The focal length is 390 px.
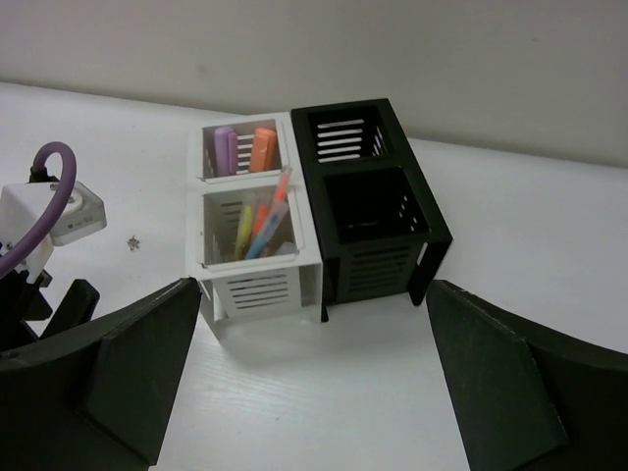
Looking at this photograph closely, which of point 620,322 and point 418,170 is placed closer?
point 418,170

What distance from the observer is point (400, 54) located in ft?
1.57

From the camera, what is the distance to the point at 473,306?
0.11 metres

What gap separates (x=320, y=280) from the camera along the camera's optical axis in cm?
32.7

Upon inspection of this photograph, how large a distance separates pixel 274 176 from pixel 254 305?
4.87 inches

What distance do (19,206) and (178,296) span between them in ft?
0.71

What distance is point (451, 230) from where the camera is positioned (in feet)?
1.54

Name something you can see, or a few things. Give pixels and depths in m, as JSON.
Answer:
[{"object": "black holder", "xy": [378, 270], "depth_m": 0.348}, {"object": "white holder", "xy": [255, 289], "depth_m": 0.342}]

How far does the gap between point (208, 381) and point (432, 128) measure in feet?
1.45

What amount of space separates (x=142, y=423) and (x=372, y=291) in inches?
12.11

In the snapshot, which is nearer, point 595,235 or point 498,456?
point 498,456

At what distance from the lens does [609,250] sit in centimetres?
44.7

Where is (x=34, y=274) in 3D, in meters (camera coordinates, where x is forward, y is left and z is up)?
(0.272, 0.197, -0.029)

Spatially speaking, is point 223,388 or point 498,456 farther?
point 223,388

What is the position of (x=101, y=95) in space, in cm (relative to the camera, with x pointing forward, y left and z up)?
(64.5, 35.2, 23.3)

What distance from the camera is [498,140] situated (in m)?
0.55

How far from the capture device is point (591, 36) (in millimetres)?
417

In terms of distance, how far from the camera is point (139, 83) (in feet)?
2.00
